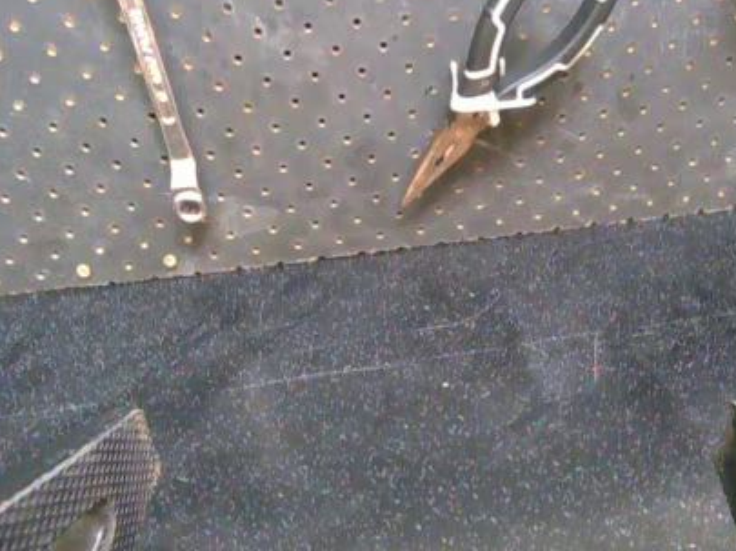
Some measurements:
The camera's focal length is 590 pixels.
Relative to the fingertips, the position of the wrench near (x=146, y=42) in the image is higher.
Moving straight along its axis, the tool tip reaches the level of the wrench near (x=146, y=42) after 22.3 centimeters.
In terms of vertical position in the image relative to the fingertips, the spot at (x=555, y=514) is further down.
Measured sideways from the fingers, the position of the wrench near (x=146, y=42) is 15.3 centimeters left.
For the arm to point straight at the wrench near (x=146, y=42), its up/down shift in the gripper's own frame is 2.5 centimeters up.
